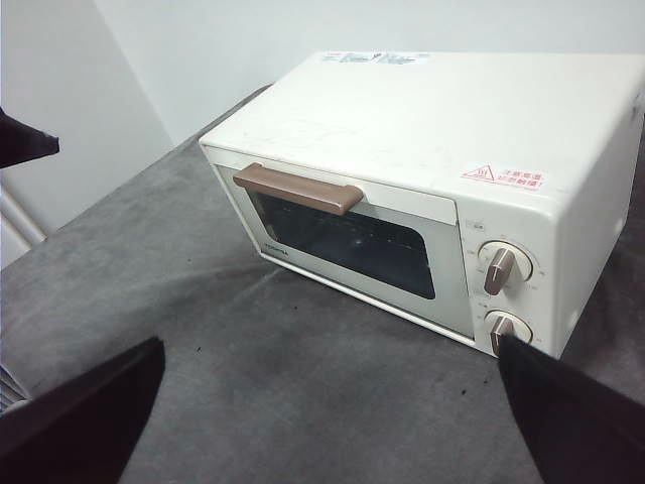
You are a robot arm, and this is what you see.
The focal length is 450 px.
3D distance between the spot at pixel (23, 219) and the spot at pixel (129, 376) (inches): 57
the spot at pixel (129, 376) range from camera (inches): 4
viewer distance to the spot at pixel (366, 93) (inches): 18
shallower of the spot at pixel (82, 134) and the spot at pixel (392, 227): spot at pixel (392, 227)
